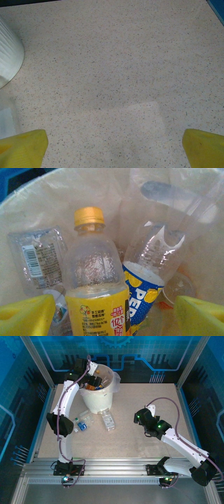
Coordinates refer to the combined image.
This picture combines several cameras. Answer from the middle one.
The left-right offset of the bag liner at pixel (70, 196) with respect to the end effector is 5.0 centimetres left.
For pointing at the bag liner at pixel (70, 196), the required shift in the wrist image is up.
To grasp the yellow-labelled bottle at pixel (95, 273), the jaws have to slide left.
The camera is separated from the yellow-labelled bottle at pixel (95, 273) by 11.4 centimetres.
